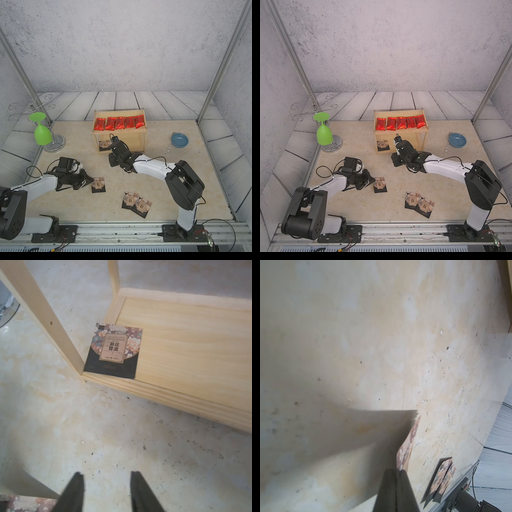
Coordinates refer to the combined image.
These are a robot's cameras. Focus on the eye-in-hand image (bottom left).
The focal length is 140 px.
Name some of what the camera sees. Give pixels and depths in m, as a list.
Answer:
- shelf [215, 358]: 0.214 m

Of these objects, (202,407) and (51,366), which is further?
(51,366)

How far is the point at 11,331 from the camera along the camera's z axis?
0.30 meters

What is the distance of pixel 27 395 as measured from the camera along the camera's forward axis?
9.39 inches

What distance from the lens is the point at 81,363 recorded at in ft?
0.68

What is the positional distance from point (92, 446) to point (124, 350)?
146 millimetres

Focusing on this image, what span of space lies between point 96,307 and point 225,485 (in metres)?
0.34

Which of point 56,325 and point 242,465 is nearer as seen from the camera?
point 56,325

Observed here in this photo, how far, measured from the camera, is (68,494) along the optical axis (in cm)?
6.5

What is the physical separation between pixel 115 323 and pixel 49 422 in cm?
19.3

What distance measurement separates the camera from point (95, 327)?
0.801ft

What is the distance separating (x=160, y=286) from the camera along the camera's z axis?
301 mm

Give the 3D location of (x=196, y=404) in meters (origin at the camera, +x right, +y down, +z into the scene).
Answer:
(0.088, 0.023, 0.192)

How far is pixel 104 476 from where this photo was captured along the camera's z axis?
0.19 meters

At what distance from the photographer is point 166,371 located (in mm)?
212

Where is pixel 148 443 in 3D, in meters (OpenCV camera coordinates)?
(0.030, 0.075, 0.199)

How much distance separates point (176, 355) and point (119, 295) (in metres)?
0.15
